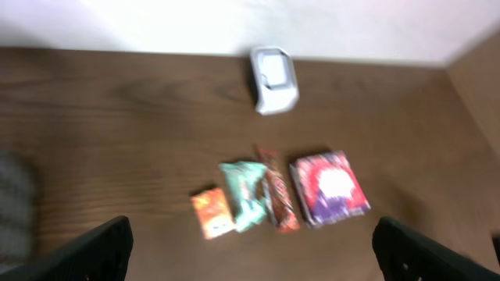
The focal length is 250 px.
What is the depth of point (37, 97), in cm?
43.9
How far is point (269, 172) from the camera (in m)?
0.496
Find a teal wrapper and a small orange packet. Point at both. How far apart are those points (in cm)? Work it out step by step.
Teal wrapper: at (244, 172), depth ≈ 46.3 cm
Small orange packet: at (208, 201), depth ≈ 43.4 cm
Offset in the image plane ≈ 7.5 cm
Depth offset = 46.3 − 43.4 = 2.9 cm
Straight-line distance = √(offset in the image plane² + depth offset²) = √(7.5² + 2.9²) = 8.0 cm
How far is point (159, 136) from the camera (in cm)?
48.2
